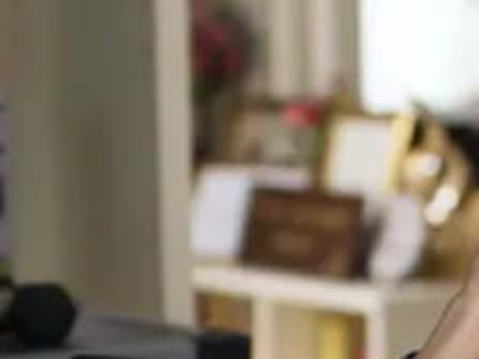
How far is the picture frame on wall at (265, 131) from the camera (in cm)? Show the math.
Opposite edges: (220, 133), (321, 139)
Real size ≈ 23.1 cm
Size in pixels = √((321 − 220)² + (139 − 133)²) = 101 px
Focal length ≈ 3540 px
Distance = focal length × real size ÷ size in pixels = 3540 × 23.1 ÷ 101 = 809.6 cm
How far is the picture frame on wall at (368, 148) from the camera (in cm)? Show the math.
Opposite edges: (323, 150), (406, 149)
Real size ≈ 17.6 cm
Size in pixels = √((406 − 323)² + (150 − 149)²) = 83 px
Distance = focal length × real size ÷ size in pixels = 3540 × 17.6 ÷ 83 = 750.7 cm
